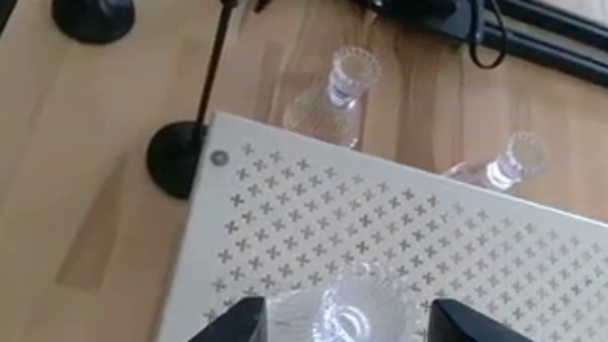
Test item: indicate whether the black candle stick holder at (171, 170) is located left or right of the gripper.

left

Distance of the black candle stick holder at (171, 170) from the lens (meters)? Just the number.

0.493

